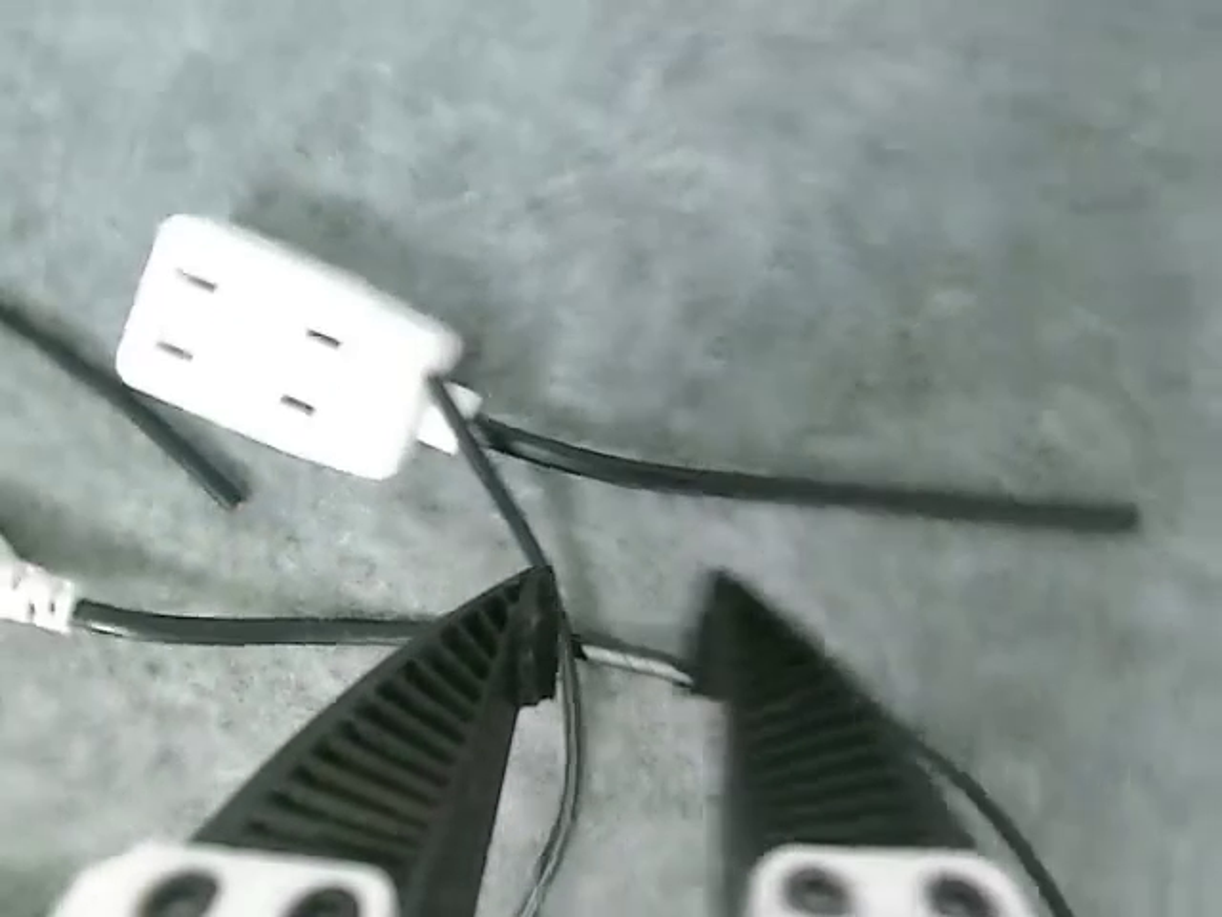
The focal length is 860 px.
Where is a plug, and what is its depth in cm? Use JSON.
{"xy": [252, 335], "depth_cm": 15.0}
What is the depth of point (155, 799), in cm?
19.4
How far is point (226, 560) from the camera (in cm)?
18.4
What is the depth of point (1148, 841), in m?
0.182
